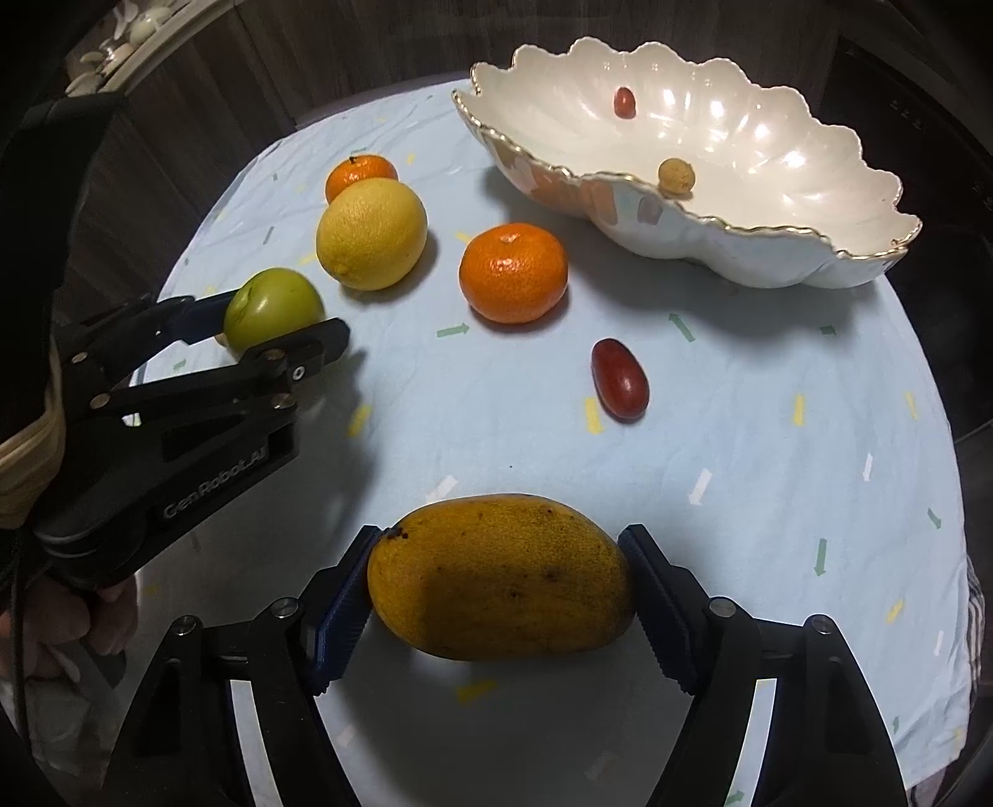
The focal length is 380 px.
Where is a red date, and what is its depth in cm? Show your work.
Pixel: (619, 377)
Edges: (596, 388), (642, 370)
Apparent size = sqrt((642 - 596)**2 + (388 - 370)**2) = 49 px
Actual size ~ 1.9 cm
Depth = focal length * actual size / apparent size = 380 * 1.9 / 49 = 14.7 cm
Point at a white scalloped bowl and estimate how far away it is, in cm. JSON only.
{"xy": [784, 205], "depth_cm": 17.1}
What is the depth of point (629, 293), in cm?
16.3
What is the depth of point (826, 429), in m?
0.127
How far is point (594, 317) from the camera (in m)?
0.161
